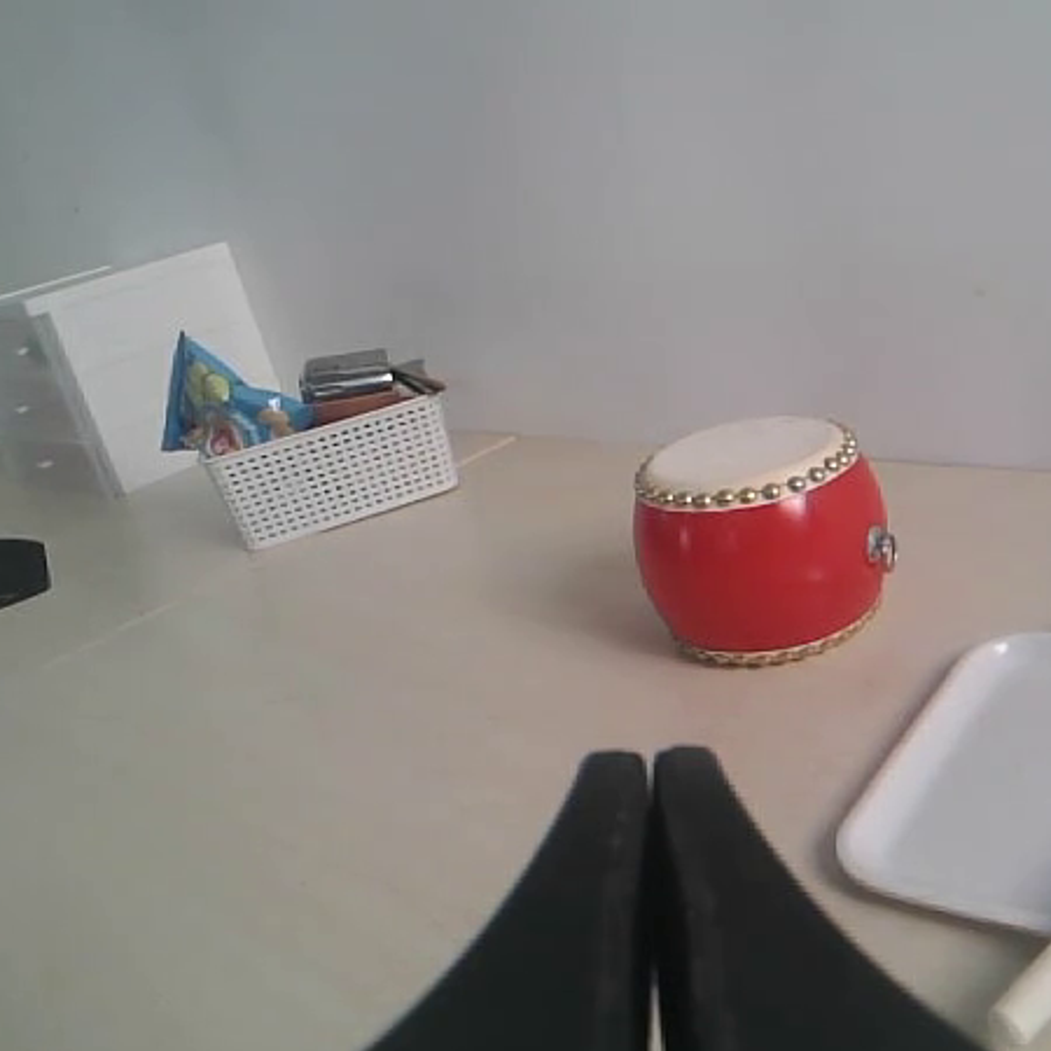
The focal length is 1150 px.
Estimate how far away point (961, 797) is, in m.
0.475
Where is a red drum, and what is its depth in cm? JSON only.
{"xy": [762, 526], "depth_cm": 57.3}
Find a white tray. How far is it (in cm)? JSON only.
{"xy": [1038, 769], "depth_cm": 48.1}
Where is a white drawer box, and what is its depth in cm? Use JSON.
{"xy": [66, 360], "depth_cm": 129.0}
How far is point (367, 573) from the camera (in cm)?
89.0
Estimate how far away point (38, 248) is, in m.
1.783
